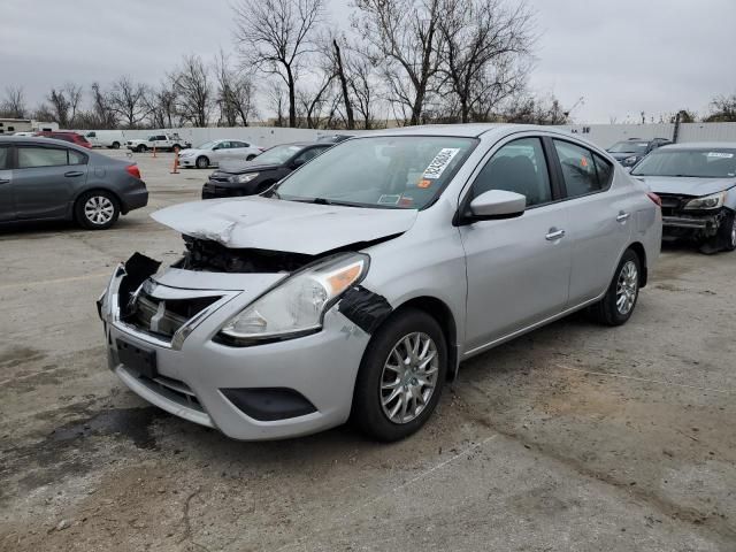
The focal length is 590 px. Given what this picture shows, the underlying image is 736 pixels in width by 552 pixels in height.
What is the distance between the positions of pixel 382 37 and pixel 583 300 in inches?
1394

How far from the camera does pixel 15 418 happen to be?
3377 millimetres

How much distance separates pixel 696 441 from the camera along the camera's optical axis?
317cm

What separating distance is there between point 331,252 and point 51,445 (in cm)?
181

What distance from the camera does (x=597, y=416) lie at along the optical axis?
3.44 meters

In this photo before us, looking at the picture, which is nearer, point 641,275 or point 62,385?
point 62,385

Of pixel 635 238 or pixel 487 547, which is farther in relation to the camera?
pixel 635 238

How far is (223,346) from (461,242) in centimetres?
145

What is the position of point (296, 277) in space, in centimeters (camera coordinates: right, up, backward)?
(-33, -1, -271)

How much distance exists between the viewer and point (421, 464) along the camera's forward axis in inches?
115

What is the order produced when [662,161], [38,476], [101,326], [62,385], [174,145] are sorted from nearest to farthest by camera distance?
[38,476] < [62,385] < [101,326] < [662,161] < [174,145]

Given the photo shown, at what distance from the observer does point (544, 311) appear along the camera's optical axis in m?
4.00

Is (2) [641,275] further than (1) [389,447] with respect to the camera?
Yes

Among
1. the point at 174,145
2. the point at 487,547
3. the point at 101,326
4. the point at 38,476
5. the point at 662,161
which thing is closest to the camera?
the point at 487,547

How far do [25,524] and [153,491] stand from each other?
51 centimetres

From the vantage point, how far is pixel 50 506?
2.59 m

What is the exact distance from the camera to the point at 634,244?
16.4 feet

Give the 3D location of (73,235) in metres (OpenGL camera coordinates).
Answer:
(-4.67, 0.65, -9.34)

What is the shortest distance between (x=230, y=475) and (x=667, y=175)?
878 cm

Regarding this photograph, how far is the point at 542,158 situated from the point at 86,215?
7.97 m

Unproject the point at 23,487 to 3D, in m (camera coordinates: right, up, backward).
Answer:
(-1.60, -0.98, -2.73)

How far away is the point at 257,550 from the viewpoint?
232 centimetres

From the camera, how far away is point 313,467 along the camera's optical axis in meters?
2.90
